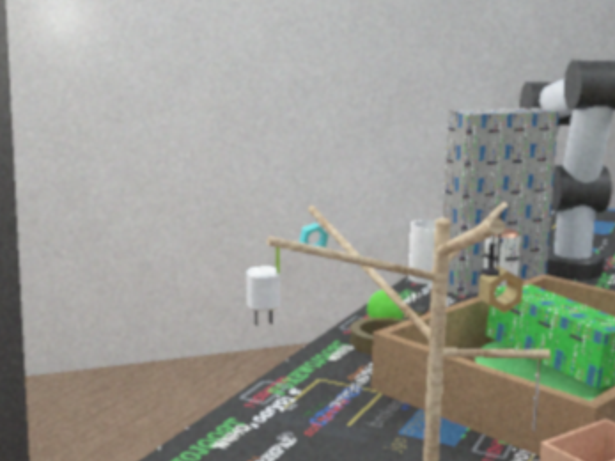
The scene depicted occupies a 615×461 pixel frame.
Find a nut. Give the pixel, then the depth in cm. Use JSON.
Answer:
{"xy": [511, 291], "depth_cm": 88.2}

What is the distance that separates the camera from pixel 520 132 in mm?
1482

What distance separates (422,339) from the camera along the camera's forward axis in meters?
1.142

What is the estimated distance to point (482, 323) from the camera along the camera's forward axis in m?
1.238

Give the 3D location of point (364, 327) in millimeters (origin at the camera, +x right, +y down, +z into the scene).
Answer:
(85, 141, 1281)

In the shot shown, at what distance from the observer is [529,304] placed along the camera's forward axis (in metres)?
1.151

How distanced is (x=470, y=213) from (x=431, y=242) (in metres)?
0.104

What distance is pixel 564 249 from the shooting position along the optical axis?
64.03 inches

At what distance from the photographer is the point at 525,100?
1768mm

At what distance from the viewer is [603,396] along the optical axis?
35.73 inches

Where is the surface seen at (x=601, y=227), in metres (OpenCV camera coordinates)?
(0.696, -0.007, 2.042)

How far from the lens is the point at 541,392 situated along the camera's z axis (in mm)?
922

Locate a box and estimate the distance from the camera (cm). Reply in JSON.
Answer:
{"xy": [569, 335], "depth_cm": 109.2}
